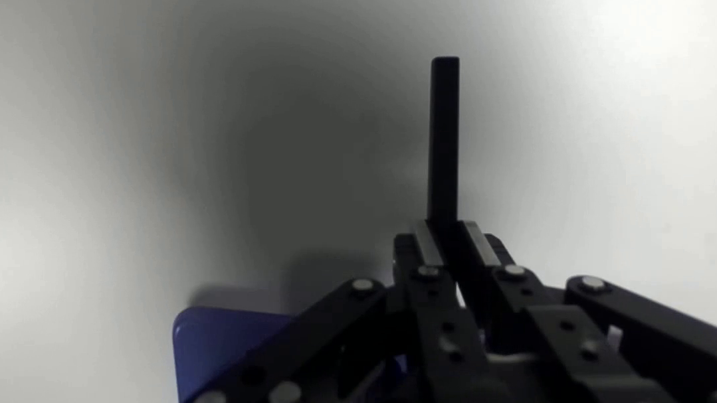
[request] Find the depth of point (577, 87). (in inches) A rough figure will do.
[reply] 10
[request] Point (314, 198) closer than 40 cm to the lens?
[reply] yes
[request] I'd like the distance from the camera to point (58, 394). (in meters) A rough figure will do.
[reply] 0.37
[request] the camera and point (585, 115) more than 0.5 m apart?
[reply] no
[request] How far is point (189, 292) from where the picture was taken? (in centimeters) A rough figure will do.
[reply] 32
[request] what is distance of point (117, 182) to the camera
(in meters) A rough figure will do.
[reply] 0.31
